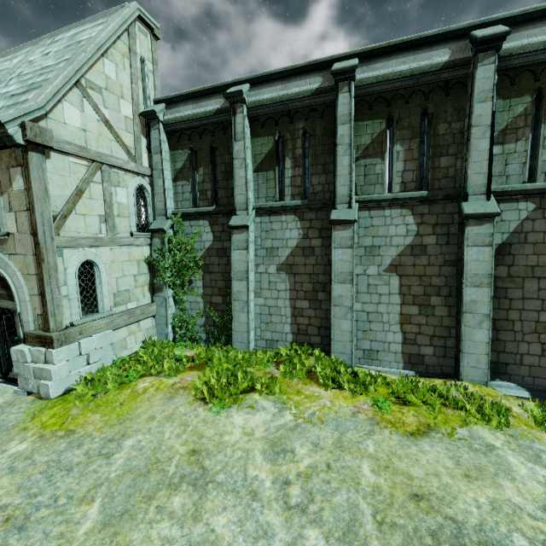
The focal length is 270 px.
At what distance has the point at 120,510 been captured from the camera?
4605 mm

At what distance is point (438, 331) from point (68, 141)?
42.1 feet

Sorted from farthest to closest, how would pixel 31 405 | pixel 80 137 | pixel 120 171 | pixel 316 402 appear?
pixel 120 171 > pixel 80 137 > pixel 31 405 > pixel 316 402

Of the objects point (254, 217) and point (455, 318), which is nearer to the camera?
point (455, 318)

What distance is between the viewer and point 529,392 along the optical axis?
7680 millimetres

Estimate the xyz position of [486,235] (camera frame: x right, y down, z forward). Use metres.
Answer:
(5.94, -1.03, 7.59)

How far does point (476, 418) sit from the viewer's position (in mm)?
6074

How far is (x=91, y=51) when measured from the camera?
8.73m

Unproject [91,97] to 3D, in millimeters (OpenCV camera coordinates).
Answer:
(-5961, -5765, 8977)

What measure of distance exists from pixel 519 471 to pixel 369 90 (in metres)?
10.1

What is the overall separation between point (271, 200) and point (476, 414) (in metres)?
8.48

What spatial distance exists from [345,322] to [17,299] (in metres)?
10.1

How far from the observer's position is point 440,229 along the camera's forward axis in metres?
8.42

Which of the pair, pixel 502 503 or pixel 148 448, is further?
pixel 148 448

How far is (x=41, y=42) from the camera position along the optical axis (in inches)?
456

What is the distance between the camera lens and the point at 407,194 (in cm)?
856

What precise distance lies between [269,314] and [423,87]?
28.9 ft

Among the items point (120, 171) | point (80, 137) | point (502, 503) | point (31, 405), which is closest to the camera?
point (502, 503)

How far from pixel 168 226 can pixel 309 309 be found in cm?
660

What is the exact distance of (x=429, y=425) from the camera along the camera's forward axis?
5.95 metres

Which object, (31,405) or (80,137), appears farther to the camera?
(80,137)

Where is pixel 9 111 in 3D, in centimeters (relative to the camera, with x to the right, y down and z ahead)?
(-655, -402, 679)

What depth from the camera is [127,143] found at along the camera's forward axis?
10367mm
